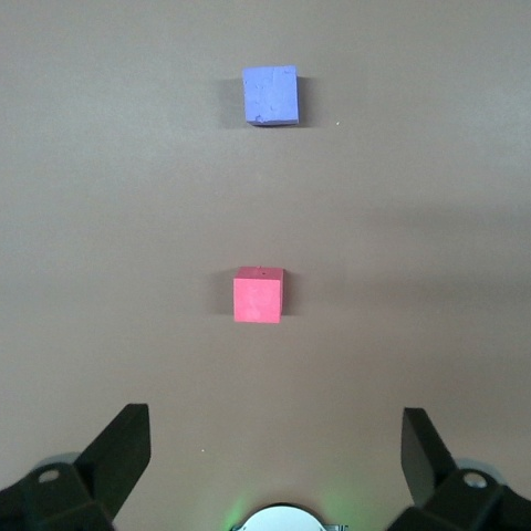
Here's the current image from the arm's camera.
If a scanner read this picture from top to bottom, which of the pinkish-red cube at (257, 284) or the purple block at (269, 85) would get scanned first?
the purple block

Judging by the camera image, is 'the gripper is not to the left of the pinkish-red cube at (257, 284)' true or false?
true

